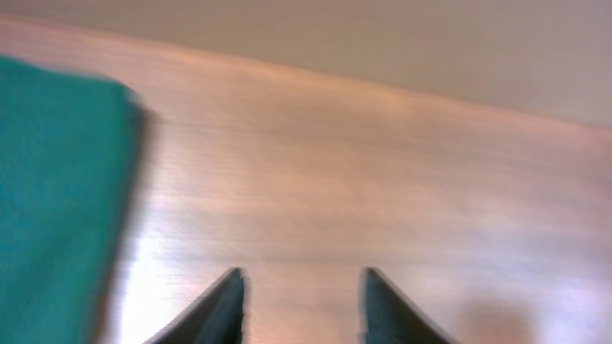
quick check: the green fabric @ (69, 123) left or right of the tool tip Left
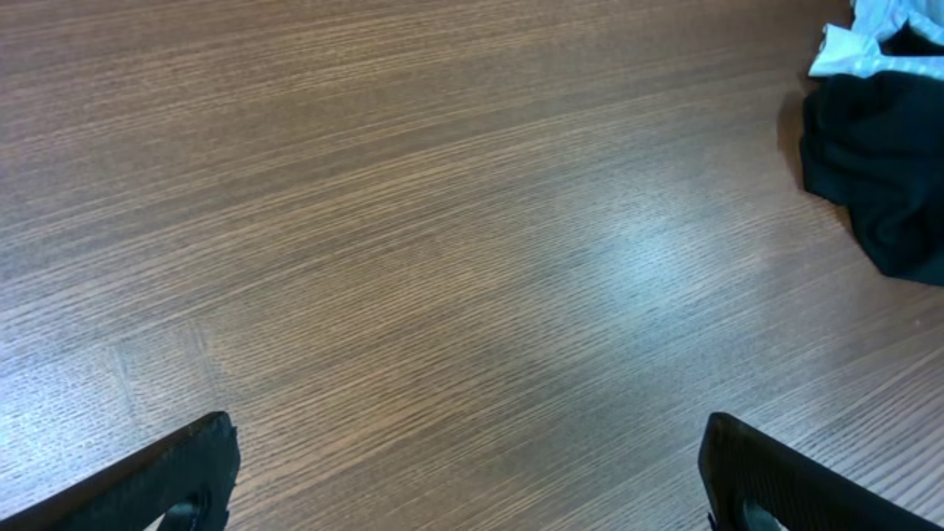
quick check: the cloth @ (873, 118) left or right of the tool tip Right
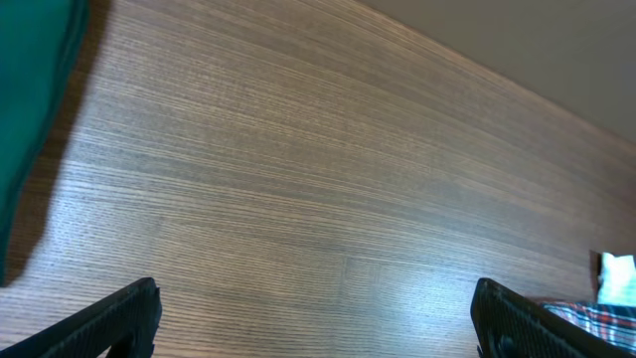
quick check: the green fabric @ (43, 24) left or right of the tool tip Left
